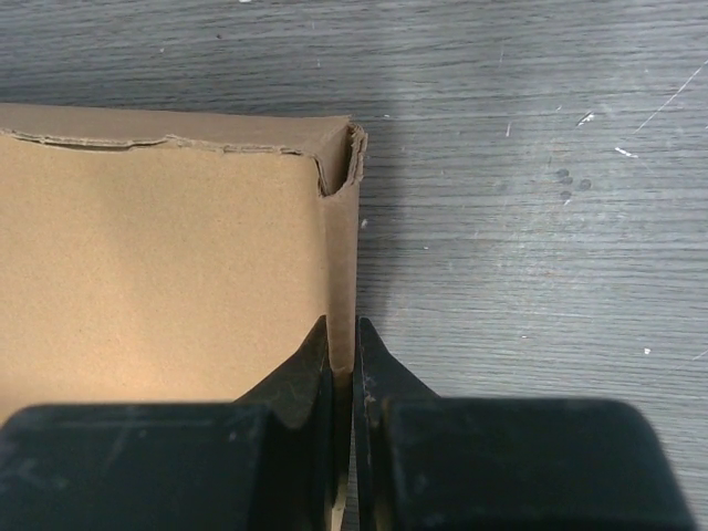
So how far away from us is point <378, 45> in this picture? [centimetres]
approximately 15.0 cm
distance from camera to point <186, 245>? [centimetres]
approximately 16.2 cm
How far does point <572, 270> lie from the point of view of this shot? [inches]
approximately 6.6 in
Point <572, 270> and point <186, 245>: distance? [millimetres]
approximately 148 mm
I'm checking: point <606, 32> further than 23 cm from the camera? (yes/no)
no
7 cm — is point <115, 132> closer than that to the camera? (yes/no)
no
